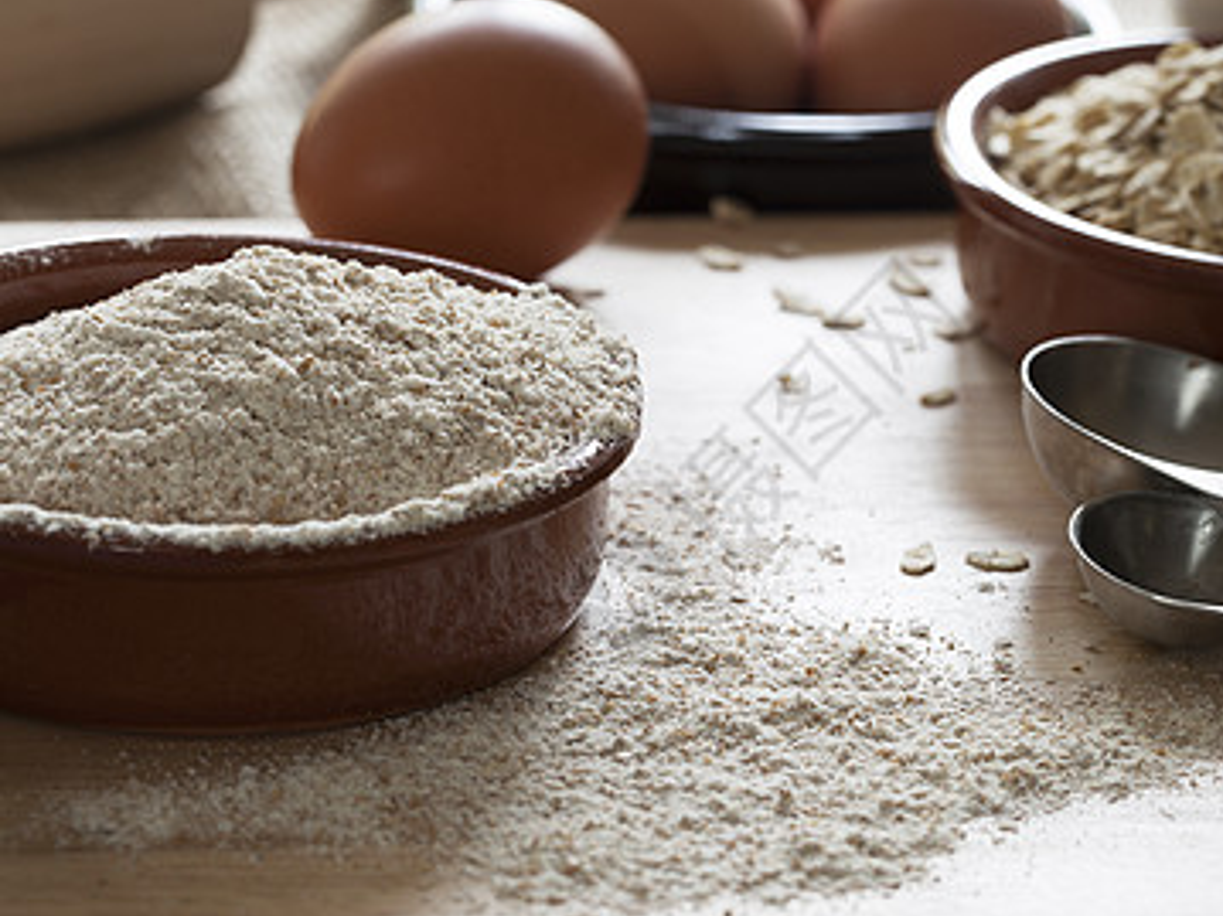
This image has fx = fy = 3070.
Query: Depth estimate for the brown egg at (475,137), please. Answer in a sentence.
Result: The distance between the lens and the brown egg at (475,137) is 0.489 metres.
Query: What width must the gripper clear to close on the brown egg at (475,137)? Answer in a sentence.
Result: The width across the brown egg at (475,137) works out to 0.043 metres.
